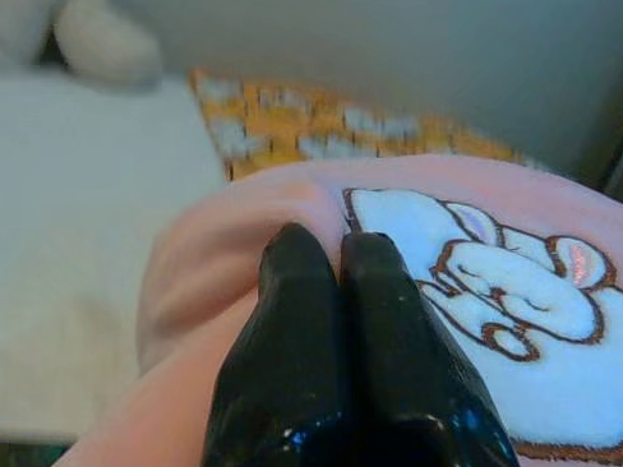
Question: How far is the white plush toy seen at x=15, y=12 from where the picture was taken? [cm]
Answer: Roughly 88.9 centimetres

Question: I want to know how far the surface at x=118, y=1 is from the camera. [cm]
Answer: Roughly 98.9 centimetres

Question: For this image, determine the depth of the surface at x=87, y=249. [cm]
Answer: Roughly 51.5 centimetres

